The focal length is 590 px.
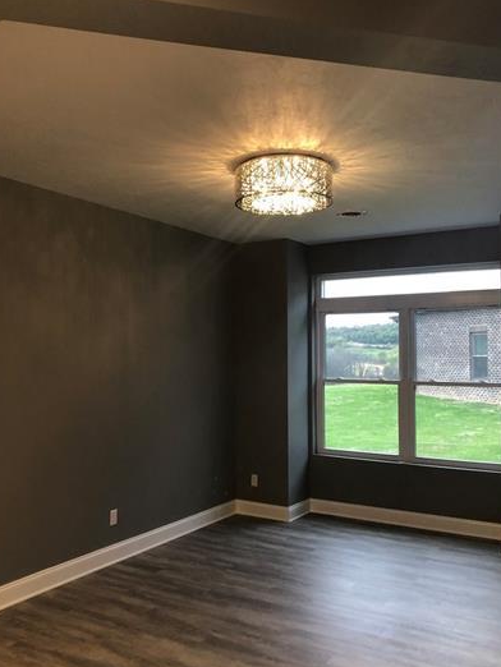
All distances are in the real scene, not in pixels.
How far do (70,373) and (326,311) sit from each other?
263 centimetres

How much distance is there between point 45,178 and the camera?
139 inches

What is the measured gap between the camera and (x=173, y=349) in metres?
4.86

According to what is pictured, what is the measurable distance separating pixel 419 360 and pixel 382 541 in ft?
5.16

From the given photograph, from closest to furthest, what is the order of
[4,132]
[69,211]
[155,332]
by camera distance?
[4,132], [69,211], [155,332]

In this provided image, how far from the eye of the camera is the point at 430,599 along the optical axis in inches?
139

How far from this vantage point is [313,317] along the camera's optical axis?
5714mm

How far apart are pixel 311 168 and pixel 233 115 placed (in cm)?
61

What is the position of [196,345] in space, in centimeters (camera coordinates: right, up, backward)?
(-47, -11, -513)

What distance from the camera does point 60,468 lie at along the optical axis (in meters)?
3.83

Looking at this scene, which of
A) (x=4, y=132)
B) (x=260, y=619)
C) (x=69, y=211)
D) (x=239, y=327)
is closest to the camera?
(x=4, y=132)

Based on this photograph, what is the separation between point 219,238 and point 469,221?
2.12 meters

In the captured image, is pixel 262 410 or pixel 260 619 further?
pixel 262 410

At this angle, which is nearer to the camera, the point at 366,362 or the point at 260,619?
the point at 260,619

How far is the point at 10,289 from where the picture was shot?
3.56m

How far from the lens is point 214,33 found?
59.7 inches

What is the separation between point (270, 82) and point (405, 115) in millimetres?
686

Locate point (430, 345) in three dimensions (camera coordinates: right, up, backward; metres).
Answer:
(1.57, -0.11, -5.18)

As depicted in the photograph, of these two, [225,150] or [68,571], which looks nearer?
[225,150]

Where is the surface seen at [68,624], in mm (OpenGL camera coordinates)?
(-999, -1595, -3241)

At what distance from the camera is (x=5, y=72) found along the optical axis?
7.25 feet

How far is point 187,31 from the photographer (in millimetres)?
1503

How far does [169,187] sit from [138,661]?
265 centimetres
